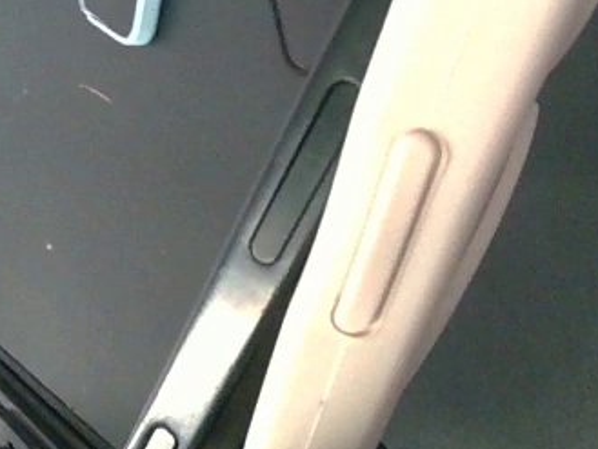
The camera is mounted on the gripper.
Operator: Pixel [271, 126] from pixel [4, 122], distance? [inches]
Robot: 13.2 in
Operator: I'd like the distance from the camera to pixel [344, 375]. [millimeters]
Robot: 64 mm
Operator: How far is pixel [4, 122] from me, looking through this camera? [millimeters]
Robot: 552 mm
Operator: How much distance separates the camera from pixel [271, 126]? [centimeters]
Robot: 30.1 cm
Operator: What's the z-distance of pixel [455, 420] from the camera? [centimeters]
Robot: 23.9 cm
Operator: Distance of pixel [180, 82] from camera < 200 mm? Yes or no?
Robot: No
